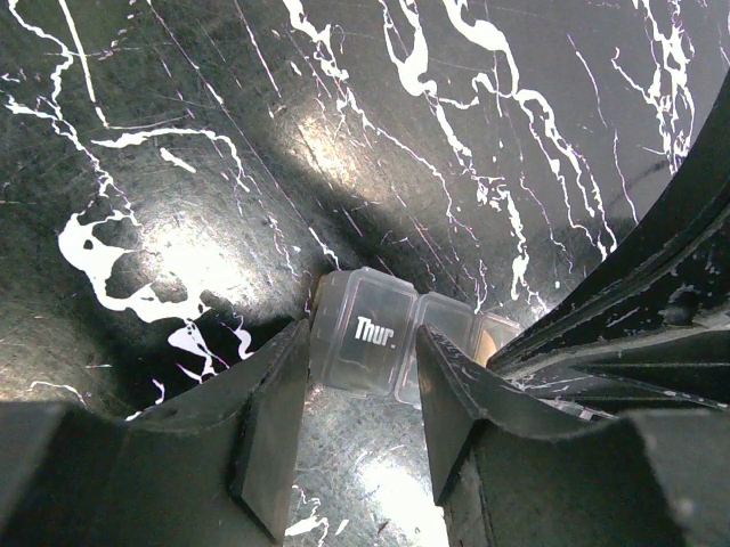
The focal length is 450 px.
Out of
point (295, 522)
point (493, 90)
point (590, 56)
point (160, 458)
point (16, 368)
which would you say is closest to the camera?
point (160, 458)

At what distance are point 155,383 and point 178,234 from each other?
0.04m

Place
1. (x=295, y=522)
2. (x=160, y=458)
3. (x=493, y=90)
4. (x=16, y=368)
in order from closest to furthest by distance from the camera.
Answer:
(x=160, y=458) → (x=16, y=368) → (x=295, y=522) → (x=493, y=90)

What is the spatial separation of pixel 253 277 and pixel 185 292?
0.02 m

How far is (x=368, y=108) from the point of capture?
6.50 inches

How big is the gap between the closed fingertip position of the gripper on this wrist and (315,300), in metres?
0.02

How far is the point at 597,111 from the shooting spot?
0.779 feet

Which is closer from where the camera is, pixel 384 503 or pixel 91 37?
pixel 91 37

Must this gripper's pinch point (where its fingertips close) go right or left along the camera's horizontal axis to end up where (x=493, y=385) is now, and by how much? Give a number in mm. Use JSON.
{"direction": "right", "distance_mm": 29}

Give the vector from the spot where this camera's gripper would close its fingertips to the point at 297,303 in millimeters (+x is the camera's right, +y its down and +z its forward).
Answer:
(-22, -10, 4)

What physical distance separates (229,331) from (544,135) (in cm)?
17.4

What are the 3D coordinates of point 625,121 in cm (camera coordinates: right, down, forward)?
(14.8, -9.0, 25.2)

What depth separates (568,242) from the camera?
0.751 feet

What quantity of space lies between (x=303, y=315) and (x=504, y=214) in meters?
0.11

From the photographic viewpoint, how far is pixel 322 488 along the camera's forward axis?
160 mm

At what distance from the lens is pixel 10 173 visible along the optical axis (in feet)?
0.37

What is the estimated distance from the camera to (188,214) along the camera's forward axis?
134mm

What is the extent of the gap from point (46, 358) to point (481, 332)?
0.14m

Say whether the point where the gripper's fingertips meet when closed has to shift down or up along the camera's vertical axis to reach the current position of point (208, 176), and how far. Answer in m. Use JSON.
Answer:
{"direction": "up", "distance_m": 0.051}

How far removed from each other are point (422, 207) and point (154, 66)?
0.10 meters

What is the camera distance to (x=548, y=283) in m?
0.22

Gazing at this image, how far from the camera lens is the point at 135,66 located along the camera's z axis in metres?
0.12

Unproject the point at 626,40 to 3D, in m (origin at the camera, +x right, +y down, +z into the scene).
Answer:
(0.148, -0.135, 0.250)

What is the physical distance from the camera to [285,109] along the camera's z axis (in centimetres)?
14.9

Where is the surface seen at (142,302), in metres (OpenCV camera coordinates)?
(-0.065, 0.007, 0.128)

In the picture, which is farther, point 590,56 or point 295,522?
point 590,56

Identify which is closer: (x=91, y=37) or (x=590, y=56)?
(x=91, y=37)
